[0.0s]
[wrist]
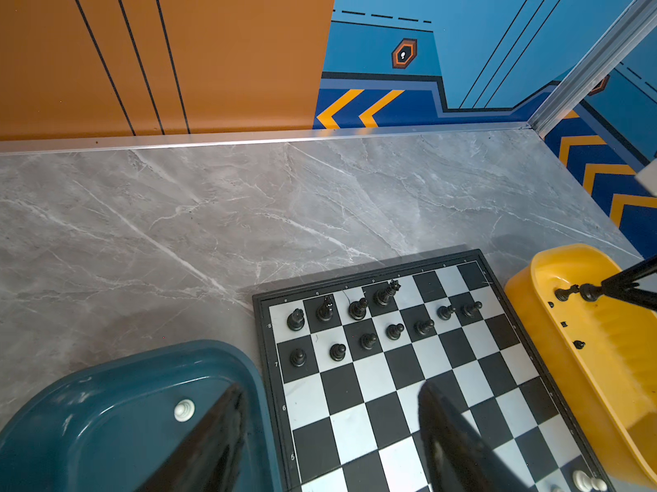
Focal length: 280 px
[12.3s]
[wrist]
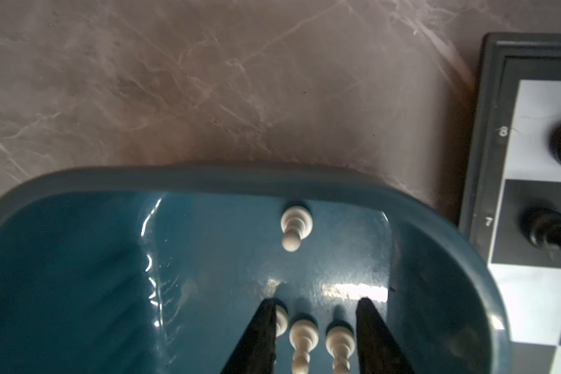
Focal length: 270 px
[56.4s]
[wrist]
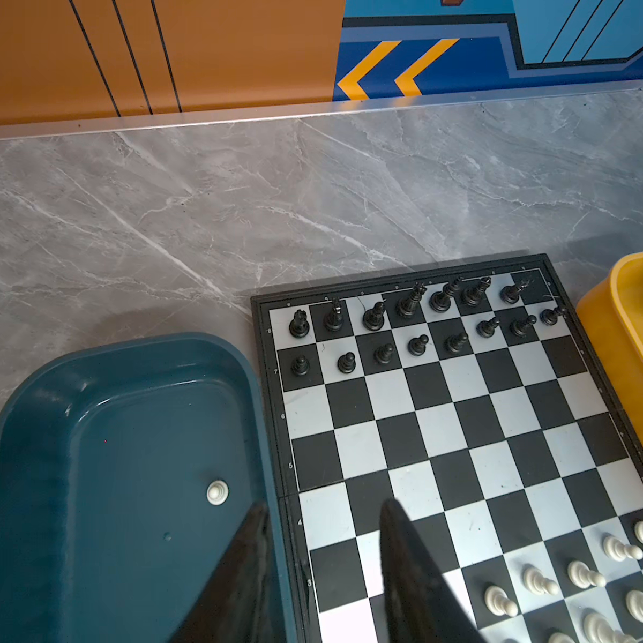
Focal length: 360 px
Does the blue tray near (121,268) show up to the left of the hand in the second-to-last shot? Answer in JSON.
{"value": true}
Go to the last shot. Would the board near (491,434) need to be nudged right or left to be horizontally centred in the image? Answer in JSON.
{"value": "left"}
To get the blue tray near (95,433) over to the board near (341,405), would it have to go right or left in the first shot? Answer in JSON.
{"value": "right"}
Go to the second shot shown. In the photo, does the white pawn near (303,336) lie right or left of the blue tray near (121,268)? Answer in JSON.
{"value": "right"}
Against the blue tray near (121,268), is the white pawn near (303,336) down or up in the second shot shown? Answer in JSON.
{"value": "down"}
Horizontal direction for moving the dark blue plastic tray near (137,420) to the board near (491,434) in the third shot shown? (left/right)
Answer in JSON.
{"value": "right"}
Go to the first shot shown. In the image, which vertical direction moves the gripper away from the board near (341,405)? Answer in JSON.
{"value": "up"}
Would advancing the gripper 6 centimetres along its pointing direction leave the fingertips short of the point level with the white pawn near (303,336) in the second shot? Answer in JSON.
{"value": false}
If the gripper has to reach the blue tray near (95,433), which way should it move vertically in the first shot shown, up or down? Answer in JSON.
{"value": "down"}
